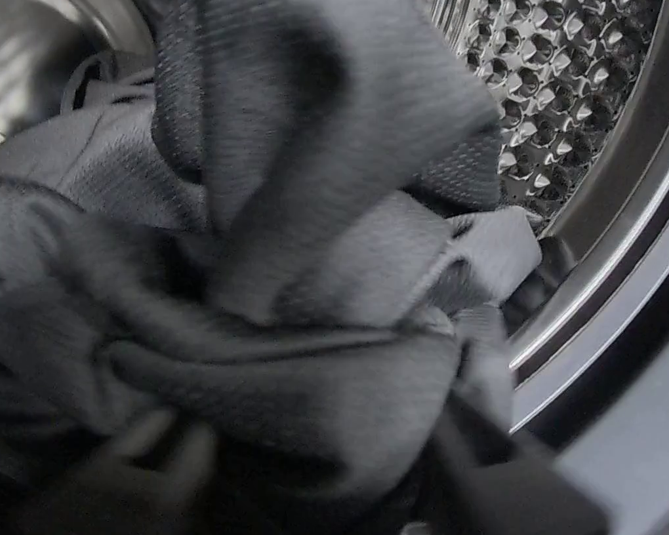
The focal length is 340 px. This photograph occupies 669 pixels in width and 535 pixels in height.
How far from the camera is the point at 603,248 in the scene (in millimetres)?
93

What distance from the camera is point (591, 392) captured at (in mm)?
85

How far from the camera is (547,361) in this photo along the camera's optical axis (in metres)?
0.092

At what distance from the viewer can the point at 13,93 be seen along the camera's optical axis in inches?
5.55

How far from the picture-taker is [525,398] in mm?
91

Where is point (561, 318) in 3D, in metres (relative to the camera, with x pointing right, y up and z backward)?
(0.067, -0.018, -0.094)

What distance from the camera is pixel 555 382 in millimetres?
89

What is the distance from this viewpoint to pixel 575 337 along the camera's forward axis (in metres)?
0.090

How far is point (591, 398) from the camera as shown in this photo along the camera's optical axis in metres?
0.086

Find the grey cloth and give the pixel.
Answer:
(299,196)

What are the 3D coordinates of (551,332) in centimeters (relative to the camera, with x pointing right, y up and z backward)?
(6.4, -2.2, -9.4)
